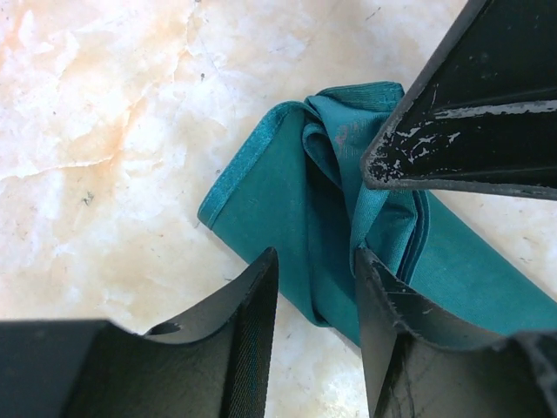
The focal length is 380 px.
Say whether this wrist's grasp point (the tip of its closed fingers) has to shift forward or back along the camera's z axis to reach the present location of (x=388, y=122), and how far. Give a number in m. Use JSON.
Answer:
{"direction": "back", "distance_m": 0.030}

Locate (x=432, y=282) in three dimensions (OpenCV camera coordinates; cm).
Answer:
(7.5, 3.6, 17.8)

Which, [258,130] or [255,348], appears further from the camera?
[258,130]

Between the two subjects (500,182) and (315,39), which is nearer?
(500,182)

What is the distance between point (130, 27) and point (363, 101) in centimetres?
14.5

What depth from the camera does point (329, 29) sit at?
213 mm

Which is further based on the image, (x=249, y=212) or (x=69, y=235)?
(x=69, y=235)

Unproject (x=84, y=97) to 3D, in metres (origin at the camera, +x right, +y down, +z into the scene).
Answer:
(-0.102, -0.059, 0.210)

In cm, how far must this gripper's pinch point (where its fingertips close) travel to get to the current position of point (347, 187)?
3.1

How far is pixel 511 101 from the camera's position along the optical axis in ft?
0.31

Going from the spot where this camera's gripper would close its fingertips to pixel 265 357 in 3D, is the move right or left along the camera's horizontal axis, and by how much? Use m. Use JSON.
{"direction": "left", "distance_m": 0.019}

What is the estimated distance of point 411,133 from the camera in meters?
0.12

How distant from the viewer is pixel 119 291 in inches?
7.57

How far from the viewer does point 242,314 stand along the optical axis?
84 millimetres

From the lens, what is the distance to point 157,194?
0.20 m

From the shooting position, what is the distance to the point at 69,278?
0.637 ft

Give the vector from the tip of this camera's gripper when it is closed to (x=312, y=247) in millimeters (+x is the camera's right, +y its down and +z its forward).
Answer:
(0, -2, 20)

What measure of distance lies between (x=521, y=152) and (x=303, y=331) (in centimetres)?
12.9

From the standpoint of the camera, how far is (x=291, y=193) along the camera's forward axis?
0.544ft

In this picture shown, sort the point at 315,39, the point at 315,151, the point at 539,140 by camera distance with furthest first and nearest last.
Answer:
the point at 315,39 > the point at 315,151 > the point at 539,140

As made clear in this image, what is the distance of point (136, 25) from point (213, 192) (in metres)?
0.12

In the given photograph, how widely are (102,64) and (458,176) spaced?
0.637 feet

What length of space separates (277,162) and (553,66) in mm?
107

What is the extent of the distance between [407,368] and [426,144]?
0.247 ft

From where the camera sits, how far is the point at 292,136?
0.17 meters

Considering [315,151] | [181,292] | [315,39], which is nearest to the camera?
[315,151]

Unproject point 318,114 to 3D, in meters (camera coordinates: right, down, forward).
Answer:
(0.017, -0.040, 0.160)
